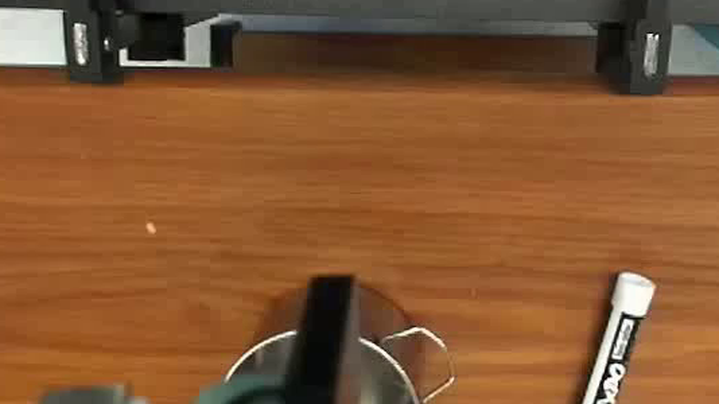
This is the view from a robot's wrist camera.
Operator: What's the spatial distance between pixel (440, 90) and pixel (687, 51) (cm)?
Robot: Roughly 63.4 cm in a straight line.
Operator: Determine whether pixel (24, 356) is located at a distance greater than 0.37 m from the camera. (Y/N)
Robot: Y.
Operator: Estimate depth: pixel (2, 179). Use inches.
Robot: 20.6 in.
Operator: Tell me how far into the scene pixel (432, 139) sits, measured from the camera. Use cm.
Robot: It's about 48.7 cm away.
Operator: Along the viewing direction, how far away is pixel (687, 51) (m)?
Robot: 1.025 m from the camera.
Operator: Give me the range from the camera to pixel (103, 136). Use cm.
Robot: Somewhere near 51.0 cm.
